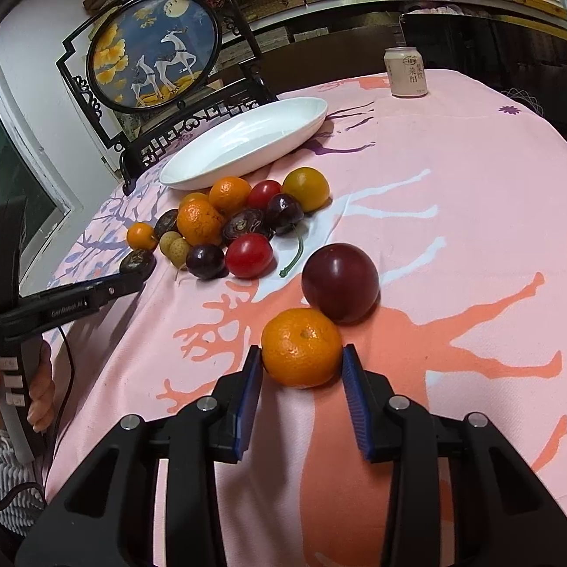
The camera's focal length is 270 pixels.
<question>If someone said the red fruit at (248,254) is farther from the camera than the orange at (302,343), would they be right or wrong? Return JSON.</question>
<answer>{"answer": "right"}</answer>
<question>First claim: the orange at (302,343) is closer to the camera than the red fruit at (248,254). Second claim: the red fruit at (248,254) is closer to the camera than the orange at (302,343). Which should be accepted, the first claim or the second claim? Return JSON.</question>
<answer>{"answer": "the first claim"}</answer>
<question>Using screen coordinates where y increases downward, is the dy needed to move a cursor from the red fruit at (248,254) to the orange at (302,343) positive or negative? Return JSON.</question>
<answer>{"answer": "positive"}</answer>
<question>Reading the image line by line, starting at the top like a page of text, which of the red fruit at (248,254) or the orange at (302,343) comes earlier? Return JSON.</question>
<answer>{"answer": "the red fruit"}</answer>
